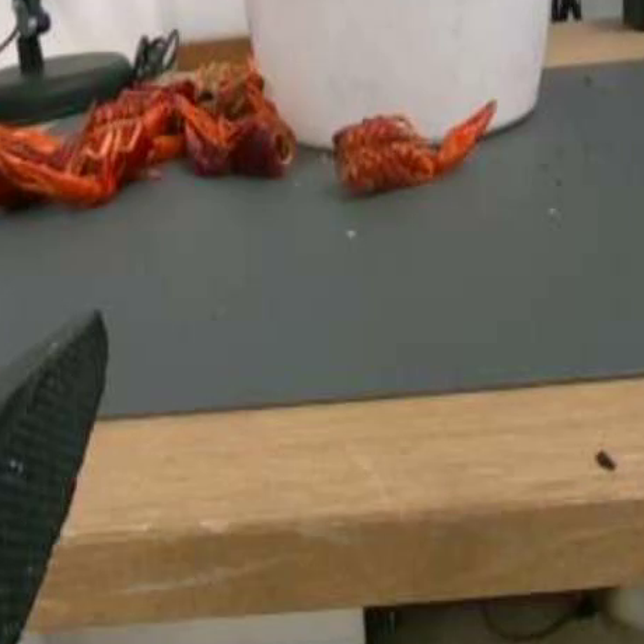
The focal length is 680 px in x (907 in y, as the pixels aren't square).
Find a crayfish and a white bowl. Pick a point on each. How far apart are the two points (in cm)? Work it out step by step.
Crayfish: pixel (121, 146), depth ~ 38.9 cm
White bowl: pixel (406, 31), depth ~ 36.9 cm
Gap in the image plane ~ 16.6 cm
Depth gap = 38.9 - 36.9 = 2.0 cm
Distance = sqrt(gap in the image plane**2 + depth gap**2) = sqrt(16.6**2 + 2.0**2) = 16.7 cm
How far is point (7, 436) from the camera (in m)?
0.088
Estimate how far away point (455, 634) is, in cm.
110.9
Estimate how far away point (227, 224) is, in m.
0.334
